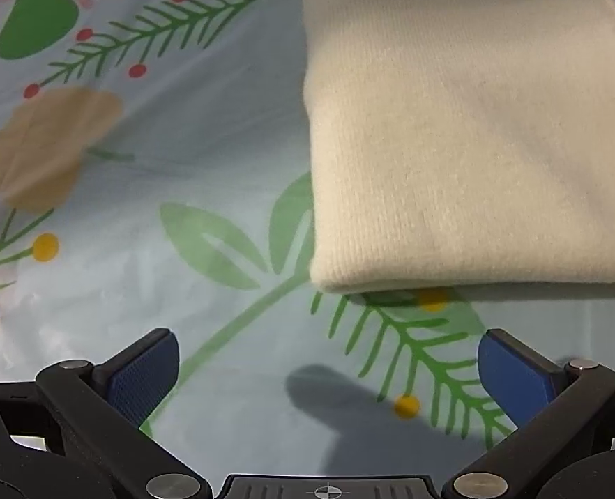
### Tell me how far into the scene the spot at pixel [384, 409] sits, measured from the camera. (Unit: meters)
0.200 m.

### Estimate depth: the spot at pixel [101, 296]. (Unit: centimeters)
21.3 cm.

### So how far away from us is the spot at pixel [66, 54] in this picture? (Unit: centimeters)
26.6 cm.

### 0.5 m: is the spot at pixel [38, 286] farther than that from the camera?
No.

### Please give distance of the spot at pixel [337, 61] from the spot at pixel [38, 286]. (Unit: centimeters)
16.4 cm.

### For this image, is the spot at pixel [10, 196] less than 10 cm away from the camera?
No.

